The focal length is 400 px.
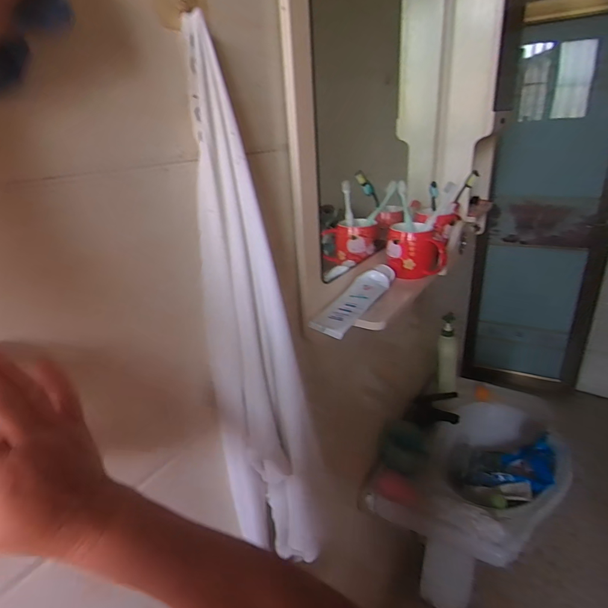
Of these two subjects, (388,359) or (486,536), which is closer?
(486,536)

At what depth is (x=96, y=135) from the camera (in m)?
0.302

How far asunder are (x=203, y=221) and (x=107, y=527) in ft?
0.853

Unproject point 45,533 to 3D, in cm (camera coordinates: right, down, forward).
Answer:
(-16.4, 14.6, 25.1)

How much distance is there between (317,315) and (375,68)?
0.703m

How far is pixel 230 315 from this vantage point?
1.381 feet

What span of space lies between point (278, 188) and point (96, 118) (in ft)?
0.816

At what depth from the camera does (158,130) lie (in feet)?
1.115

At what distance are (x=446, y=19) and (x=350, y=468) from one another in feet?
4.620

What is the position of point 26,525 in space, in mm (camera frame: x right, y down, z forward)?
(-173, 138, 247)

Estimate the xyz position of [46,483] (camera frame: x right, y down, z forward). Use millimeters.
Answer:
(-166, 115, 254)

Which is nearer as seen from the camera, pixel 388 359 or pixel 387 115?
pixel 387 115

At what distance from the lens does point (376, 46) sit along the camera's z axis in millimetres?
934

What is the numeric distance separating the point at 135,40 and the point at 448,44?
0.799 m

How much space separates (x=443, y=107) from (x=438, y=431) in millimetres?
815

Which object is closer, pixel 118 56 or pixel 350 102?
pixel 118 56

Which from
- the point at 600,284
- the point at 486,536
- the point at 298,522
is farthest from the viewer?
the point at 600,284

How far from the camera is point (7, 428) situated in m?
0.249

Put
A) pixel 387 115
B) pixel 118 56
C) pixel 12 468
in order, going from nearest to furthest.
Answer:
1. pixel 12 468
2. pixel 118 56
3. pixel 387 115

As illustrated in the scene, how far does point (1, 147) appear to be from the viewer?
257 mm

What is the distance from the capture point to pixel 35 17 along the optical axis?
0.748 ft

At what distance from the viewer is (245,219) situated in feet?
1.285

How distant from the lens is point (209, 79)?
13.94 inches
